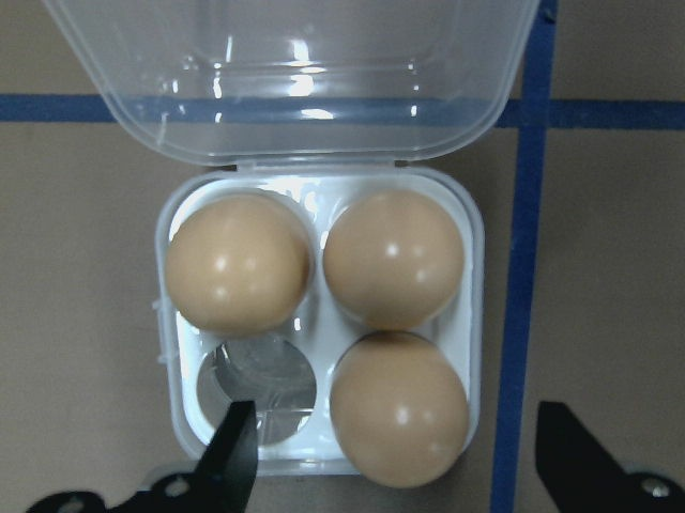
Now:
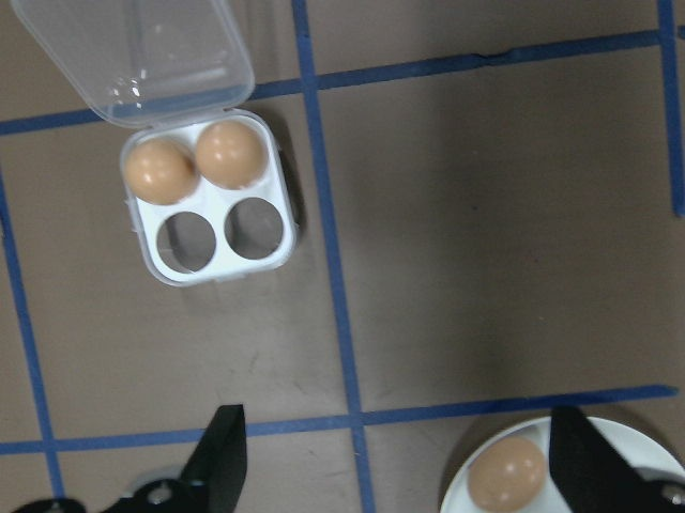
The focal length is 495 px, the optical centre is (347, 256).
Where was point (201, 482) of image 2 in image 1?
on the gripper
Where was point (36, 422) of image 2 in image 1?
out of view
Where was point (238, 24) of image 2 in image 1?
out of view
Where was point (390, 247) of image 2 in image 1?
[616, 425]
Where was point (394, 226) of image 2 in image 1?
[632, 391]
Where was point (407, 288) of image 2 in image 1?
hidden
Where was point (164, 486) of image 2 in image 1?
on the gripper
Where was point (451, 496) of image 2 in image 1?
out of view
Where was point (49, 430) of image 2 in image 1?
out of view
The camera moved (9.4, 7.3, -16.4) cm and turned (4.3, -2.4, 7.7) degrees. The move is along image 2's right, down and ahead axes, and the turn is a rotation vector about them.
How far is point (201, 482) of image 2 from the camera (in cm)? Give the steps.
In image 1: it moves with the camera, so can't triangulate
Depth by eye ≈ 10.6 cm
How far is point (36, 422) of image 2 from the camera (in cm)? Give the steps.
In image 1: out of view, so can't triangulate
Depth by eye ≈ 38.3 cm
